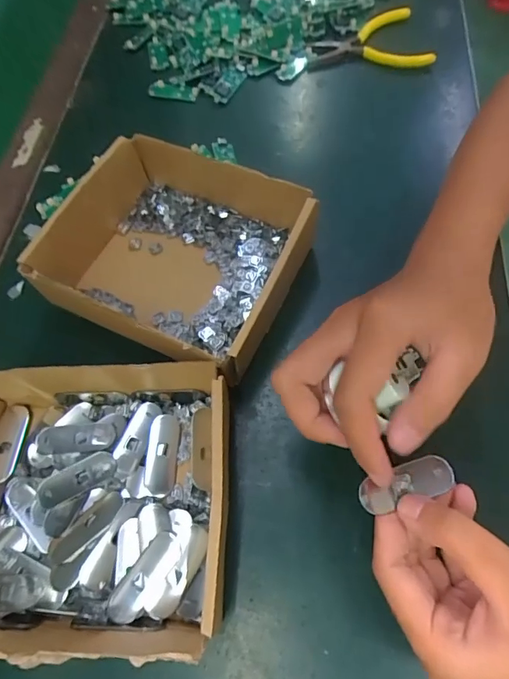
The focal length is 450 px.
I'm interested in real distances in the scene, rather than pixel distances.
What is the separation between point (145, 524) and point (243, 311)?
0.499ft

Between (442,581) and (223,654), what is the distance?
12.2 cm

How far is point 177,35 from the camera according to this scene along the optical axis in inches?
18.59

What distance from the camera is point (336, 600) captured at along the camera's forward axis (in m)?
0.250

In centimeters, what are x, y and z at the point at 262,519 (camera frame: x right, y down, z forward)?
(0.5, 10.8, 27.1)

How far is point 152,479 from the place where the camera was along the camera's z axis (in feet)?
0.905

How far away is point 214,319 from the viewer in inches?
12.77

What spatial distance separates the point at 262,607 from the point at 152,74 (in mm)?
490

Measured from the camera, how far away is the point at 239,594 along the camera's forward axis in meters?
0.254

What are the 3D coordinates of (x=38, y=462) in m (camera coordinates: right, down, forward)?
(-0.137, 0.078, 0.285)

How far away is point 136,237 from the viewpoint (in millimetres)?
368

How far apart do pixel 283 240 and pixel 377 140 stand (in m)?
0.157

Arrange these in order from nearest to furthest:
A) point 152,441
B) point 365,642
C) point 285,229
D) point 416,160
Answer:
point 365,642, point 152,441, point 285,229, point 416,160

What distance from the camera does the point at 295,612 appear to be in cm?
24.8

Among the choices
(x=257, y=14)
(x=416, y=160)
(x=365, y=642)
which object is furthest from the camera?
(x=257, y=14)

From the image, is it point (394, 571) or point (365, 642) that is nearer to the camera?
point (394, 571)

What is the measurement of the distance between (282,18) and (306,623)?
534 mm

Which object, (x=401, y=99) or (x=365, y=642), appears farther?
(x=401, y=99)

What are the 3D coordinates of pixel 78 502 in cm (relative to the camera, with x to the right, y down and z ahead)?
(-10.6, 9.9, 27.3)

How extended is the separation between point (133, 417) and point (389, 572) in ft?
0.579

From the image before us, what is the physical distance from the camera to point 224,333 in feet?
1.034

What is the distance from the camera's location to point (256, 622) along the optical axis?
247mm

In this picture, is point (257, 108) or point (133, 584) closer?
point (133, 584)
